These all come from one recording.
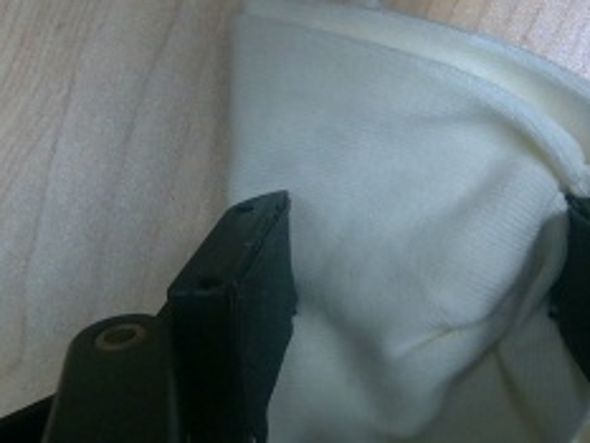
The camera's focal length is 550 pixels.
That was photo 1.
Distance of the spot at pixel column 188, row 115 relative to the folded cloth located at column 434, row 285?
2.3 inches

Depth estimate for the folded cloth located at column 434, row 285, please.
3.6 inches

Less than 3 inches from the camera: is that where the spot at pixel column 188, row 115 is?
no

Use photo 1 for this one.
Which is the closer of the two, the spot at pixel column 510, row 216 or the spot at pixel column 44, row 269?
the spot at pixel column 510, row 216

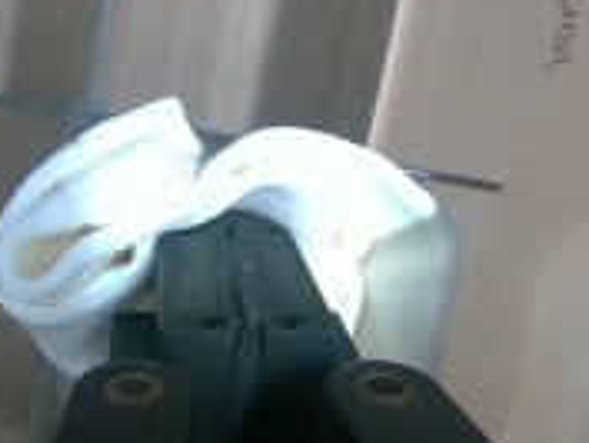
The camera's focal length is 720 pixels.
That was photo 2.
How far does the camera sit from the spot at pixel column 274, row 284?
3.6 inches

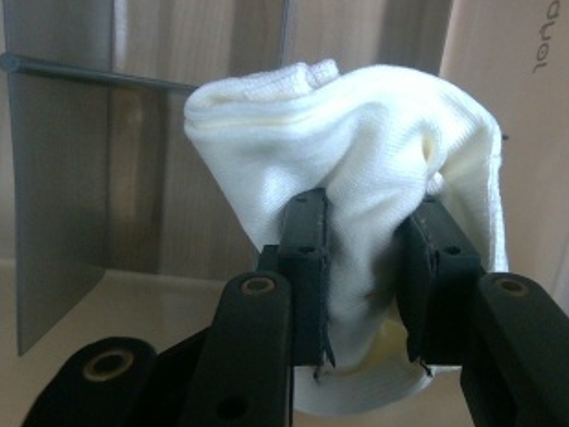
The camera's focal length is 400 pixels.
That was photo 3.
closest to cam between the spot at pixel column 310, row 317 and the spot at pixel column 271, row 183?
the spot at pixel column 310, row 317

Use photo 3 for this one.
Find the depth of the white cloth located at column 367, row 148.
3.7 inches

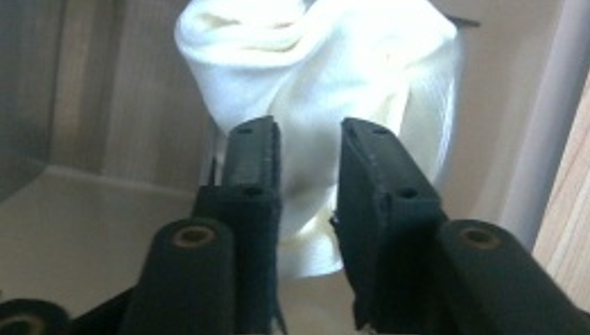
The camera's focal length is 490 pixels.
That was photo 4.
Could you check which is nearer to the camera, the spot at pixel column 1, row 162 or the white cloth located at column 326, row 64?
the white cloth located at column 326, row 64

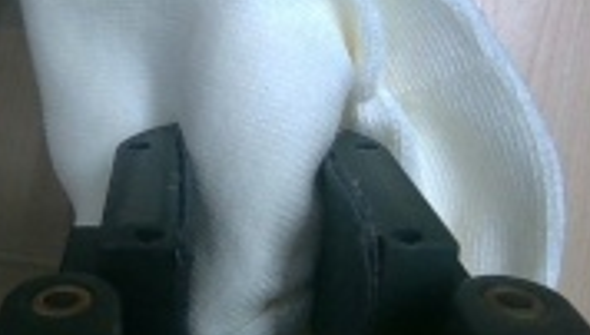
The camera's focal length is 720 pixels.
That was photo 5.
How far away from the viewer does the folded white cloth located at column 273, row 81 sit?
3.7 inches

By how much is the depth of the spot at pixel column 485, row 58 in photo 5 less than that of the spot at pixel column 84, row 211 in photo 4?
1.7 inches

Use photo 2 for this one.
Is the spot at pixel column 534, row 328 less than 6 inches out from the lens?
yes

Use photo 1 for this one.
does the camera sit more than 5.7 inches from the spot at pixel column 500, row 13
no

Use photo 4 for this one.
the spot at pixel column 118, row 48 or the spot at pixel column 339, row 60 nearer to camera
the spot at pixel column 339, row 60

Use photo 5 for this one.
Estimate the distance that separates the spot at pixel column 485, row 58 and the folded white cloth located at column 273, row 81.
1.2 inches

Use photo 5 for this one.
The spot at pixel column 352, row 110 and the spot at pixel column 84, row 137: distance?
1.6 inches

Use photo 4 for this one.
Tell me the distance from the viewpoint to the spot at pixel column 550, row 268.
7.6 inches

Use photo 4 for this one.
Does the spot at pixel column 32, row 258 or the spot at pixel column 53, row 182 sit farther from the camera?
the spot at pixel column 53, row 182

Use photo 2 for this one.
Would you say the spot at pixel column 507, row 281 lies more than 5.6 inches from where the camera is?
no

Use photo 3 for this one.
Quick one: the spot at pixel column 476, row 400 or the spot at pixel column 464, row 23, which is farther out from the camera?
the spot at pixel column 464, row 23

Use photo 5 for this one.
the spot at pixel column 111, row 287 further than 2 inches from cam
yes

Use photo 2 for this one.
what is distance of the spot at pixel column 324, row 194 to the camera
4.2 inches

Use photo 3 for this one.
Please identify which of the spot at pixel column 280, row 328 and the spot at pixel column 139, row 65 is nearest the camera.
the spot at pixel column 280, row 328

